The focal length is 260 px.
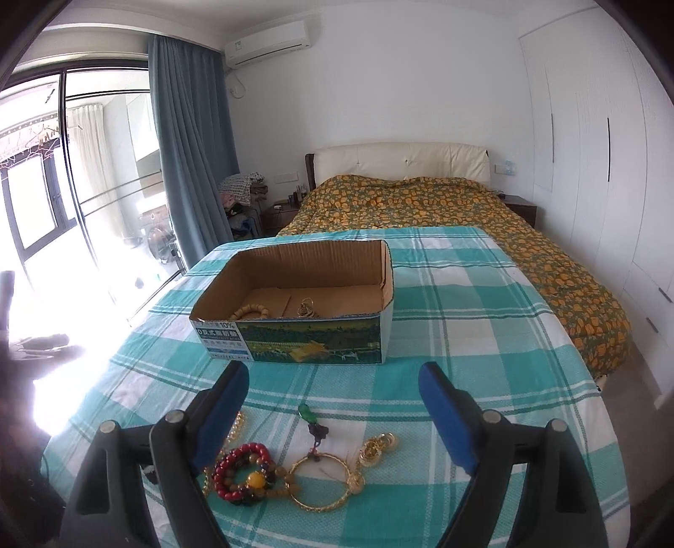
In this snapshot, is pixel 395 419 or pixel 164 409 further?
pixel 164 409

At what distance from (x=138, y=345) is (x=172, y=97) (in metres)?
1.884

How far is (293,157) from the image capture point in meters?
2.318

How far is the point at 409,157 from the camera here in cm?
198.4

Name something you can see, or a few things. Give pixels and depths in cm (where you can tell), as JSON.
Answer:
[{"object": "red bead bracelet", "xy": [240, 468]}, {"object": "cloth-covered table", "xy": [485, 337], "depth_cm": 32.7}, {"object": "wooden bead bracelet", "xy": [250, 314]}, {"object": "orange floral quilt", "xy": [442, 202], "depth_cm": 182.2}, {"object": "green pendant", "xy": [306, 412], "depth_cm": 27.4}, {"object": "blue curtain", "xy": [190, 148], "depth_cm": 149.3}]

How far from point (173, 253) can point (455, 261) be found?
6.756 feet

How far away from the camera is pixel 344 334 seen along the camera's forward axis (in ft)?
0.995

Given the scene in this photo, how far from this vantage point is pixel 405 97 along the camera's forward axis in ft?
5.950

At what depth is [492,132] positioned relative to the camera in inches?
70.66

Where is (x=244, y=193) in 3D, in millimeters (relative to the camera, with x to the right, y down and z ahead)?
(-819, -922, 2206)

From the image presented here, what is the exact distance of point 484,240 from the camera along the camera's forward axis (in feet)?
1.971

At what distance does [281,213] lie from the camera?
2424 mm

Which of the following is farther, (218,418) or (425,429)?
(425,429)

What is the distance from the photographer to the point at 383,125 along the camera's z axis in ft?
6.574

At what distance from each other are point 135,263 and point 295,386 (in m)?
3.083

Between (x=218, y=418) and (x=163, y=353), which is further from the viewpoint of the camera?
(x=163, y=353)

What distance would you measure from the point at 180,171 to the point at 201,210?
0.351 meters

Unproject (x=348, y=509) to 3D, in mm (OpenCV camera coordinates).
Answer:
(14, 200, 175)
